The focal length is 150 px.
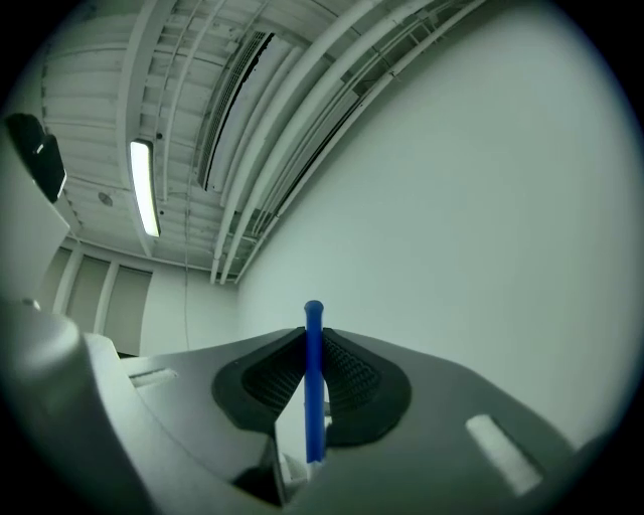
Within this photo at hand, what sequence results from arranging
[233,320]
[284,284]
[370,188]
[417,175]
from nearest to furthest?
[417,175] → [370,188] → [284,284] → [233,320]

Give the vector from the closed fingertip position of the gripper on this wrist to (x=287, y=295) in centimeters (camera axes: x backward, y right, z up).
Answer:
(-98.7, -23.7, -25.3)

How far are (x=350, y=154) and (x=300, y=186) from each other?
1.508 ft

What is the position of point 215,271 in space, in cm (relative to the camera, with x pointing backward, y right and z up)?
(-202.8, -157.9, -25.5)

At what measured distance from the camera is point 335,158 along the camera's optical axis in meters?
0.992

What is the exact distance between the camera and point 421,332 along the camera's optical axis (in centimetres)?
39.6

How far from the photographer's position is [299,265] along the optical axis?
105.0cm

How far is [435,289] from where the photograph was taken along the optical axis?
1.305 ft

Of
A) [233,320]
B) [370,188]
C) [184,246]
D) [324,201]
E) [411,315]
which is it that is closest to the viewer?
[411,315]

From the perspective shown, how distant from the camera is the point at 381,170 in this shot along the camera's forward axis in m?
0.649

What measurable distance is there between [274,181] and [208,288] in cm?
222.6

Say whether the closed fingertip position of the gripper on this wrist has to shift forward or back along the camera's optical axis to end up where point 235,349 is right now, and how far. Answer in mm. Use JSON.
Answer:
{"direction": "back", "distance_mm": 43}

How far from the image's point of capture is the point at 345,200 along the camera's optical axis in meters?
0.814

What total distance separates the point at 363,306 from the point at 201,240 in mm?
2382

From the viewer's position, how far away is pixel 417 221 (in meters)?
0.486

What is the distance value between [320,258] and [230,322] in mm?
2276

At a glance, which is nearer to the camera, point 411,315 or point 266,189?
point 411,315

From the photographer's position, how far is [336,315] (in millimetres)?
685

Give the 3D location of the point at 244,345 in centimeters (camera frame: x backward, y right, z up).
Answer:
(-6.8, -4.0, -4.8)

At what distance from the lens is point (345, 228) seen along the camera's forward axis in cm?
77.0

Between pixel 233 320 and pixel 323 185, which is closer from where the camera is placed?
pixel 323 185

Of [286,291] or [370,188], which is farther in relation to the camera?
[286,291]

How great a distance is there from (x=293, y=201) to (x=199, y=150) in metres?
1.025

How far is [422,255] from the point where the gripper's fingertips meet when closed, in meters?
0.495

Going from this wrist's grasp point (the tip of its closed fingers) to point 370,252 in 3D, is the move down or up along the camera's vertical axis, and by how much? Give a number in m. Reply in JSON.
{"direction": "up", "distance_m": 0.059}

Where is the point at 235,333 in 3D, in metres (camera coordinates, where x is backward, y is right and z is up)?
(-2.143, -1.383, -1.306)

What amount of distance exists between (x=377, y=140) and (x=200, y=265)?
3.019m
